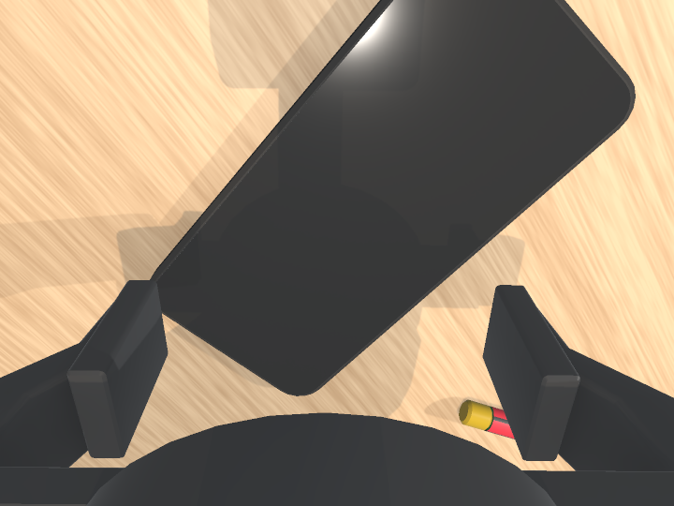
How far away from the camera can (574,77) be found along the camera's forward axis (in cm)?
13.4

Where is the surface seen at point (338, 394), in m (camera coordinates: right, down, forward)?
(0.001, 0.053, 0.197)

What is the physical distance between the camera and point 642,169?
0.154m

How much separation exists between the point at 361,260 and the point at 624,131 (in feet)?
0.271

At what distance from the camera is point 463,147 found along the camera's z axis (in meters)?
0.143

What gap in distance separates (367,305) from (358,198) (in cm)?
3.6

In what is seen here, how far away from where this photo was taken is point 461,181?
148mm

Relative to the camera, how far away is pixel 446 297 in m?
0.176

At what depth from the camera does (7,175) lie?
0.518 feet

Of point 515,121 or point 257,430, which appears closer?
point 257,430

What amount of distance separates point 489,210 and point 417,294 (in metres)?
0.034

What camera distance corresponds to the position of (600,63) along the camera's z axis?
0.133 meters

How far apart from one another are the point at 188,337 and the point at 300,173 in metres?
0.076

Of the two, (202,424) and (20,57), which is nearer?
(20,57)

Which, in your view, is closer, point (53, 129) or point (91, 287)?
point (53, 129)

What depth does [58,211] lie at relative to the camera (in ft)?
0.535

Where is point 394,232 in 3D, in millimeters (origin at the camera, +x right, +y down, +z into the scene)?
(17, -6, 156)

